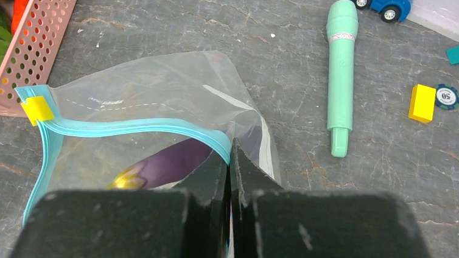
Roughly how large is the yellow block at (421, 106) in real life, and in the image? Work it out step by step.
Real size ≈ 5.3 cm
Opposite edges: (419, 121), (425, 85)
Size in pixels = √((425 - 419)² + (121 - 85)²) = 36 px
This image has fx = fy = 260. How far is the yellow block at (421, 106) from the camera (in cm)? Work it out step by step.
Depth = focal length × real size / size in pixels = 260 × 5.3 / 36 = 38.3 cm
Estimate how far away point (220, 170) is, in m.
0.096
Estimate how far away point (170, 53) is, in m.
0.420
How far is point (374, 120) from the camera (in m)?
0.371
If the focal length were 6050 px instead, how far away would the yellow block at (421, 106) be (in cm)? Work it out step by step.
Depth = focal length × real size / size in pixels = 6050 × 5.3 / 36 = 890.7 cm
